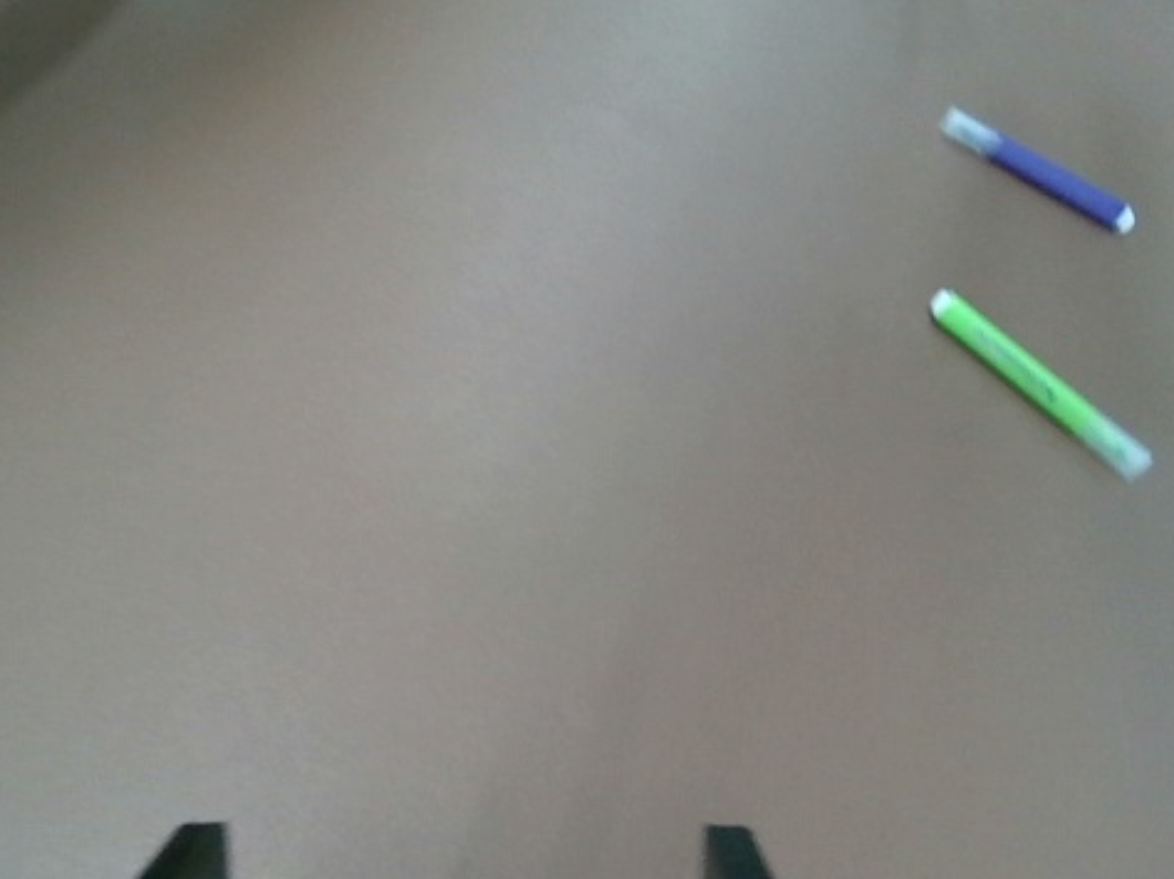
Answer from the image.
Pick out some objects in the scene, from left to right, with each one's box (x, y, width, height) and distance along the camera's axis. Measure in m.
1. green marker: [931, 290, 221, 193]; 0.502 m
2. blue marker: [941, 106, 196, 129]; 0.604 m

